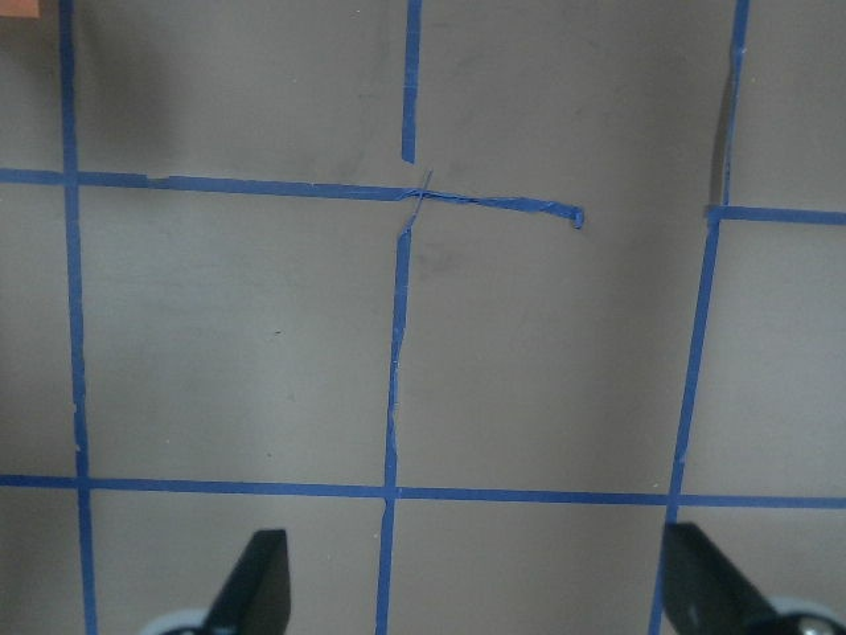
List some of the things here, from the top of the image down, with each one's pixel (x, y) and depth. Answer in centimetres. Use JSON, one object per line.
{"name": "blue tape", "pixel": [736, 45], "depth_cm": 44.8}
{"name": "blue tape", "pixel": [409, 98], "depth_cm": 44.6}
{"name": "blue tape", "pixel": [69, 101], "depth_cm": 43.6}
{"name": "blue tape", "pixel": [7, 175], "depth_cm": 44.4}
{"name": "blue tape", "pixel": [574, 213], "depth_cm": 46.6}
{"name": "blue tape", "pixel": [760, 214], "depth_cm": 47.3}
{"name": "blue tape", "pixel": [5, 480], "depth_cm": 48.7}
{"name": "blue tape", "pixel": [403, 492], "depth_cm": 50.3}
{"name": "blue tape", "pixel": [686, 500], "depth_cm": 51.6}

